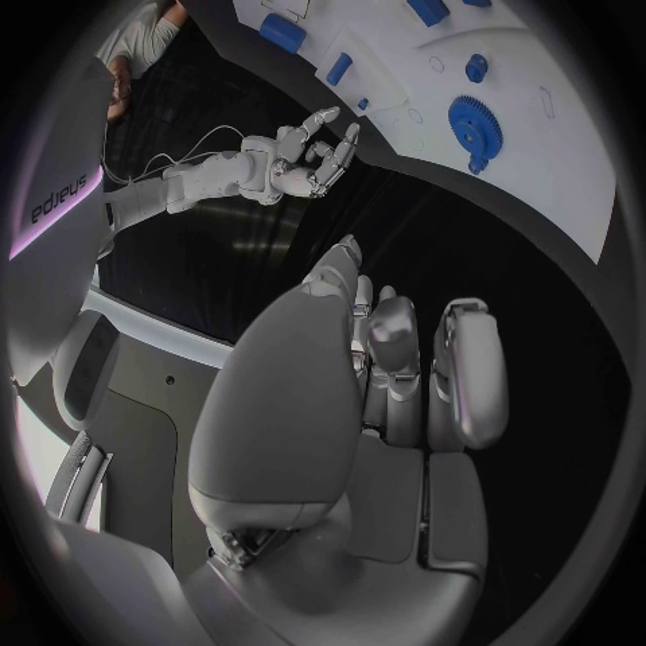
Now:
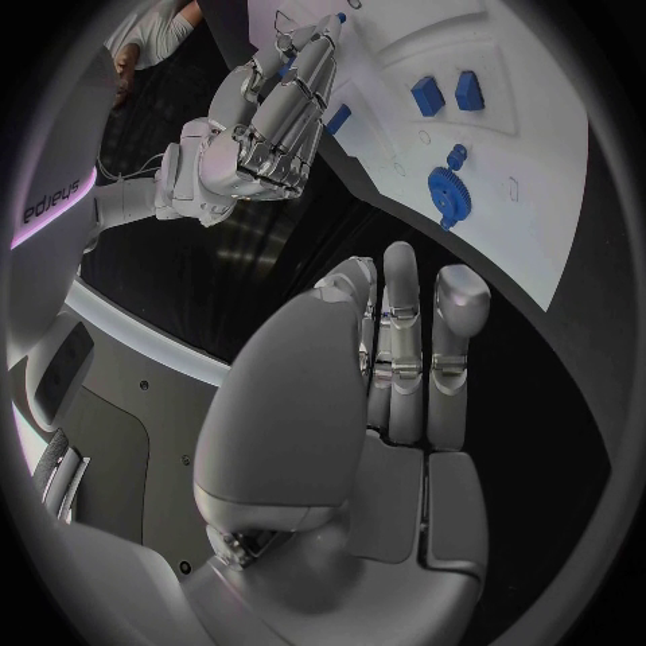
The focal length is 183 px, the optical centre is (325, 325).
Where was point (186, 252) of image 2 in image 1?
[201, 249]
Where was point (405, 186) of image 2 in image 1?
[422, 134]
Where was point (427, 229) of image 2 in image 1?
[451, 183]
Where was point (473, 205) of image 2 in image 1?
[503, 135]
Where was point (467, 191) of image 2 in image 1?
[495, 119]
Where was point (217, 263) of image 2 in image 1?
[233, 254]
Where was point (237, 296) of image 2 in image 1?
[256, 286]
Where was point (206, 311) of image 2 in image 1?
[226, 305]
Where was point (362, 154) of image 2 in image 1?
[371, 109]
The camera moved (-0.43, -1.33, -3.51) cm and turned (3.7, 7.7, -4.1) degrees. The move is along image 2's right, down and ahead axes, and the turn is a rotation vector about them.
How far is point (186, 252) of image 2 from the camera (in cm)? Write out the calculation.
In image 1: (201, 249)
Lens distortion: too large to triangulate
Depth by eye ≈ 68.8 cm
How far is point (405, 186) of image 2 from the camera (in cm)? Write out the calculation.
In image 1: (422, 134)
Lens distortion: too large to triangulate
Depth by eye ≈ 25.6 cm
